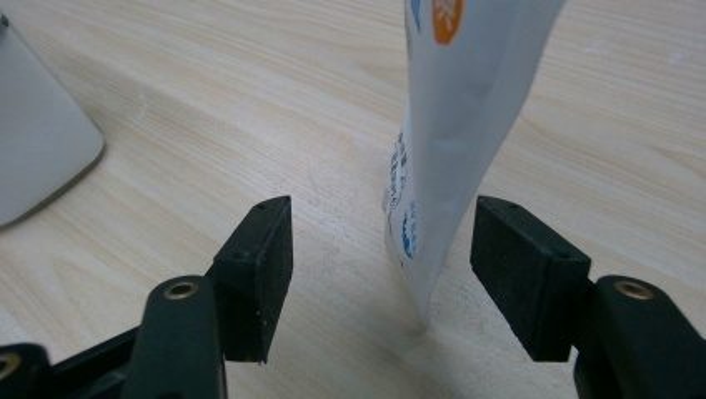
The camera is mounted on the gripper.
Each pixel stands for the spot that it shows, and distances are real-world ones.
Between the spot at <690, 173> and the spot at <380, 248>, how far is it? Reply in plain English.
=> Measured point to point, the spot at <380, 248> and the spot at <690, 173> are 14.5 cm apart.
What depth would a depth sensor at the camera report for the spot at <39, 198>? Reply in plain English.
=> The spot at <39, 198> lies at roughly 16.1 cm from the camera.
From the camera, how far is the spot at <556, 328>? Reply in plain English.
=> The spot at <556, 328> sits 7.2 cm from the camera.
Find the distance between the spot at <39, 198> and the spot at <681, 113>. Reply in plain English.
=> In the real scene, the spot at <39, 198> and the spot at <681, 113> are separated by 31.3 cm, point to point.
